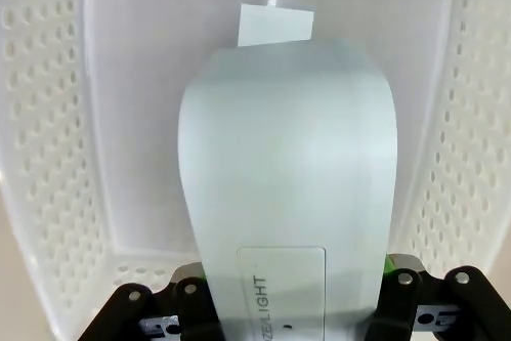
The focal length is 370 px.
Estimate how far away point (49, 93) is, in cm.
14.5
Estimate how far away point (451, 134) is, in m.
0.177
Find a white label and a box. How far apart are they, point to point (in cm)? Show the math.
White label: pixel (275, 26), depth ≈ 17.3 cm
Box: pixel (165, 28), depth ≈ 17.3 cm
Offset across the image ≈ 5.4 cm
Depth offset = 17.3 − 17.3 = 0.0 cm
Total distance = √(offset across the image² + depth offset²) = √(5.4² + 0.0²) = 5.4 cm
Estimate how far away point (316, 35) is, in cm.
17.5
